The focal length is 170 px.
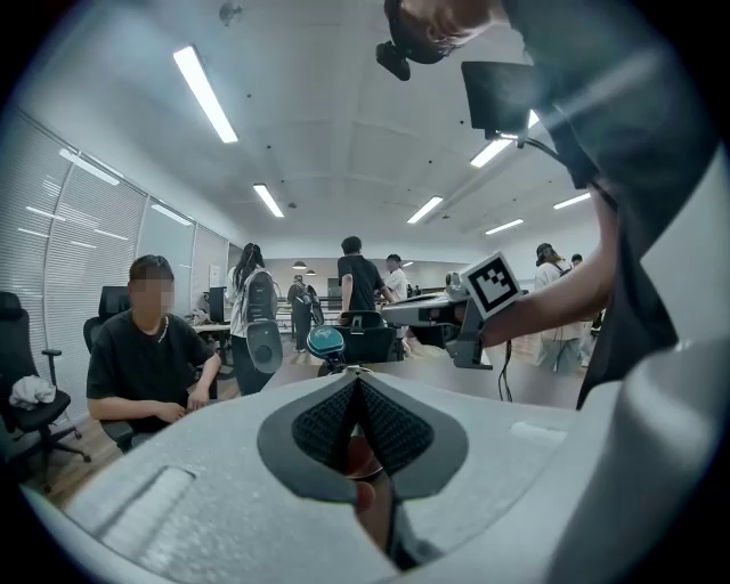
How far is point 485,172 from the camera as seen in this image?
276.0 cm

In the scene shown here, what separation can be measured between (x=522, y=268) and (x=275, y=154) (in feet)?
24.287

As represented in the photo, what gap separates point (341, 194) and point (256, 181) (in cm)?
213.3

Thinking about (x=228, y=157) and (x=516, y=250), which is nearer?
(x=228, y=157)

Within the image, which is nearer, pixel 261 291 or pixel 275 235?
pixel 261 291

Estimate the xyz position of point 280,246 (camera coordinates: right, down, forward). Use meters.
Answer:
(-2.478, -1.272, 4.829)

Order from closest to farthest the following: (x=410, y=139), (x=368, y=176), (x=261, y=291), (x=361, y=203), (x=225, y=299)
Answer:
(x=261, y=291), (x=225, y=299), (x=410, y=139), (x=368, y=176), (x=361, y=203)

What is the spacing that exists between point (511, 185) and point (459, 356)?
4916mm

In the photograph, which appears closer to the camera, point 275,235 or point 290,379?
point 290,379

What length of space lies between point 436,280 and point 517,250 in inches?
120.77

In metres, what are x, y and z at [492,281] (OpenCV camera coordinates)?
(0.156, -0.010, 0.180)

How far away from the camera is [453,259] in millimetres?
5623

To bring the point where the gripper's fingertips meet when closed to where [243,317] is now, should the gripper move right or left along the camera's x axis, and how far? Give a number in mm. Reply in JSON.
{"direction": "left", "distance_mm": 1045}

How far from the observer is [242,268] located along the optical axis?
1370 mm

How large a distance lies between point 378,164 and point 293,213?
2958 mm

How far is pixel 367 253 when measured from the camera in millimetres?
5268

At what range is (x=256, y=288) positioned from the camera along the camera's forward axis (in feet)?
4.529

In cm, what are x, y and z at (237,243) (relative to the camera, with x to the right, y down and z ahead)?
(-317.4, -116.6, 377.3)

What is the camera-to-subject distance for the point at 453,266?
19.508 ft

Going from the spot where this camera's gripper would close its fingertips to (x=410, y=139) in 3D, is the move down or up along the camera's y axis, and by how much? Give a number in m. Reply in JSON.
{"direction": "up", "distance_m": 2.707}

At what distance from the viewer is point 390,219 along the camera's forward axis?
5324mm

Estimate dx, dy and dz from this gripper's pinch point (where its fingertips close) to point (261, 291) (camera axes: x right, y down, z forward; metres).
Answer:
(-0.908, -0.033, 1.308)

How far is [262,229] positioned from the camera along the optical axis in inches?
184.55

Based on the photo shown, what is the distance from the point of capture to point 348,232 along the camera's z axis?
5.164m

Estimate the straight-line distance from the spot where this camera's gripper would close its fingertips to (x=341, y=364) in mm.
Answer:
261

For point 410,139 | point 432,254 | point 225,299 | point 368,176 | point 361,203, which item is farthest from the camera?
point 432,254

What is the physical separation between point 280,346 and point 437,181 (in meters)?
4.401
